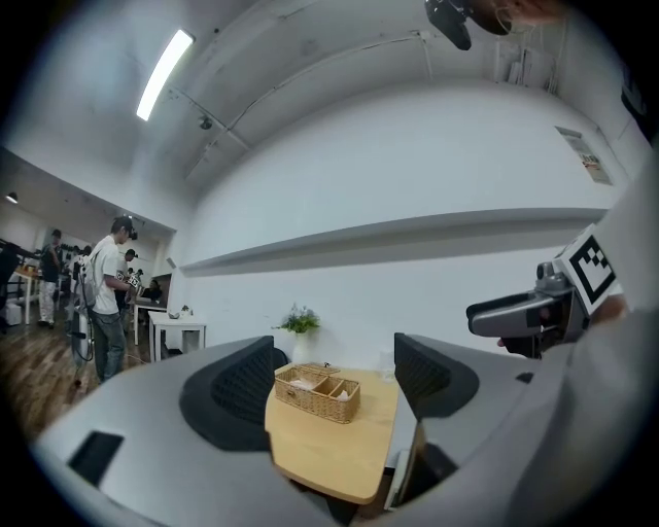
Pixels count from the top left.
Checking: how far is point (385,268) from my camera right now?
0.803 metres.

How much distance lies between point (311,128) and point (350,202), point to point?
1.135 metres.

Tell me the distance from the viewpoint to point (350,202).
0.811 metres.

